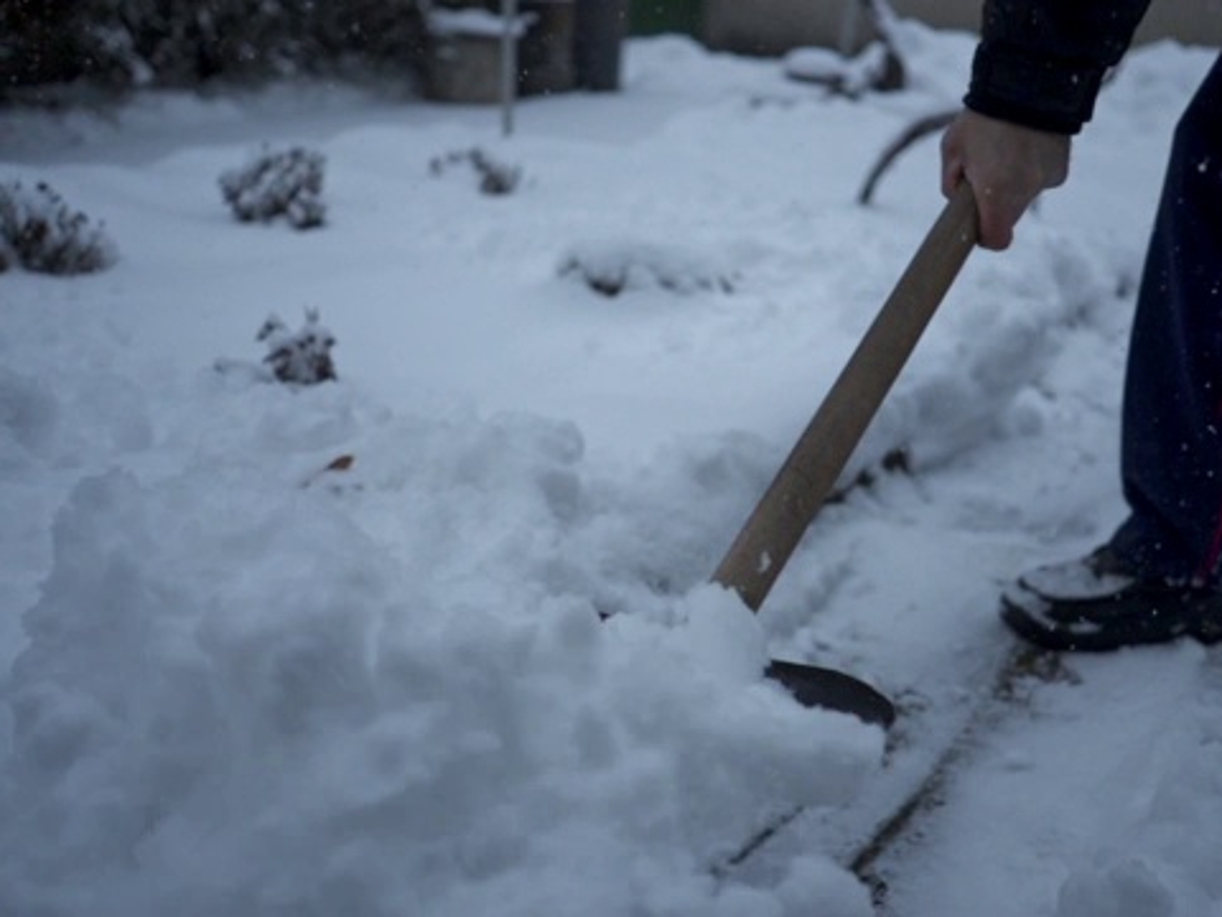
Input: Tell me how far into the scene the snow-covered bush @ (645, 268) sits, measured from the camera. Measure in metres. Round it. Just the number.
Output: 2.2
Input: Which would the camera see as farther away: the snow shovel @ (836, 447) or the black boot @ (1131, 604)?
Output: black boot
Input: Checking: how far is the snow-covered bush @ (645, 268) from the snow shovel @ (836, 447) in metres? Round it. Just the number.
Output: 1.1
